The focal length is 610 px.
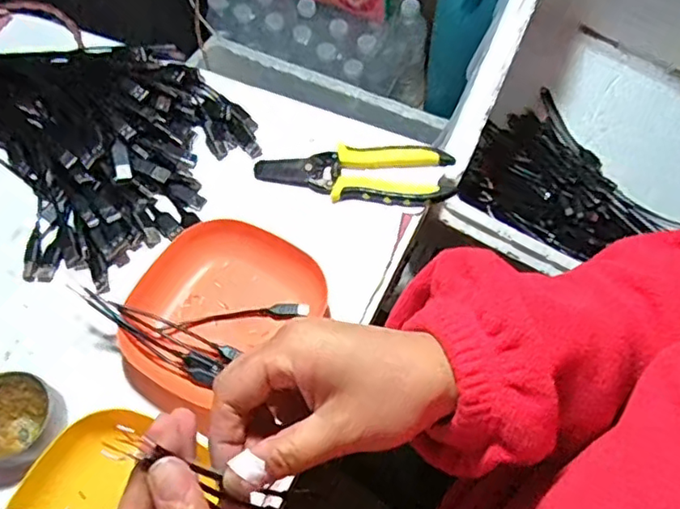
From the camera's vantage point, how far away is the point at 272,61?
99.3 cm

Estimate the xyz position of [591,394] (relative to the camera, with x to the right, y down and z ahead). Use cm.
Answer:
(12.7, 7.1, 30.0)

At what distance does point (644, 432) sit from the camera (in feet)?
0.86

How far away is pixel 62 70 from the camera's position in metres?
0.58

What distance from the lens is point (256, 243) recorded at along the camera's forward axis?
486 millimetres

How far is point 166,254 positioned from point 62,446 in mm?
157

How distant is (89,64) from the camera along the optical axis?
582 millimetres

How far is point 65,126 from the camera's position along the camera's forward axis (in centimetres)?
54.7

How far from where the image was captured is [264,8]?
1.10 metres

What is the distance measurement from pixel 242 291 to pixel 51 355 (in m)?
0.15

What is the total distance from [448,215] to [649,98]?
1.239 feet

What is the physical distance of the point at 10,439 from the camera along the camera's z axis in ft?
1.44

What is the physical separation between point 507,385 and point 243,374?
0.405 ft

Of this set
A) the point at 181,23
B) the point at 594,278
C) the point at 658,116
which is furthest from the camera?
the point at 181,23

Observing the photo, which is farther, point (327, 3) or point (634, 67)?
point (327, 3)

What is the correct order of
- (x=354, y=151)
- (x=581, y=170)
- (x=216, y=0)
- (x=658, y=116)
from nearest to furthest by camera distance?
(x=354, y=151), (x=581, y=170), (x=658, y=116), (x=216, y=0)

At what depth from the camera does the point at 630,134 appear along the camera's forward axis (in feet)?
2.45

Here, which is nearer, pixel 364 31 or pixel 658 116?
pixel 658 116

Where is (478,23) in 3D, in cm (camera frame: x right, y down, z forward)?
(18.7, -31.0, 83.3)

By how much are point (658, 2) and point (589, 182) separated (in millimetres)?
202

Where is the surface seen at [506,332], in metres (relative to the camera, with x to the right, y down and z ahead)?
(0.078, 0.037, 0.282)

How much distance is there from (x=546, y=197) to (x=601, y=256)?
0.31m
